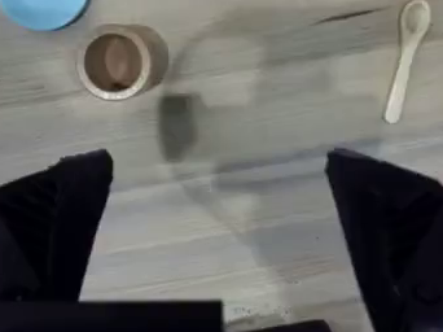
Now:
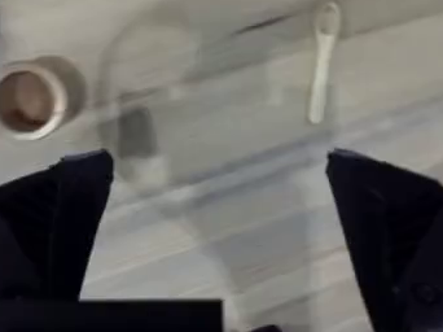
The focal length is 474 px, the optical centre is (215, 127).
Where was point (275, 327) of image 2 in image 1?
[323, 322]
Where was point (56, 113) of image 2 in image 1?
[140, 78]
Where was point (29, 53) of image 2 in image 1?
[119, 21]
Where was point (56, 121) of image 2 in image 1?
[138, 85]
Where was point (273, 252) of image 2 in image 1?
[331, 246]
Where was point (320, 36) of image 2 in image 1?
[406, 34]
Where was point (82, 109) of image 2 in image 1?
[163, 78]
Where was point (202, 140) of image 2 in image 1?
[273, 124]
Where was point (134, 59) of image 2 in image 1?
[217, 36]
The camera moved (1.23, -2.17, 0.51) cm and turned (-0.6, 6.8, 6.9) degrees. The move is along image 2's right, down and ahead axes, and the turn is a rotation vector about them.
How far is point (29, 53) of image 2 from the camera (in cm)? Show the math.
Match in image 1: (119, 21)
Lens distortion: small
Corrected for the turn = (119, 21) rotated by (0.6, -6.8, -6.9) degrees = (46, 28)
Parallax in y = 28 - 53 = -25 px
Pixels from centre = 28 - 127 = -99 px
Depth = (focal length · move down - pixels from centre · move ahead) / parallax = (474 · (-2.17) - (-99) · 0.51) / (-25) = (-1028.58 - (-50.49)) / (-25) = -978.09 / (-25) = 39.1 cm
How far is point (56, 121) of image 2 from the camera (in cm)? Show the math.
Match in image 1: (138, 85)
Lens distortion: small
Corrected for the turn = (138, 85) rotated by (0.6, -6.8, -6.9) degrees = (74, 92)
Parallax in y = 92 - 121 = -29 px
Pixels from centre = 92 - 127 = -35 px
Depth = (focal length · move down - pixels from centre · move ahead) / parallax = (474 · (-2.17) - (-35) · 0.51) / (-29) = (-1028.58 - (-17.85)) / (-29) = -1010.73 / (-29) = 34.9 cm
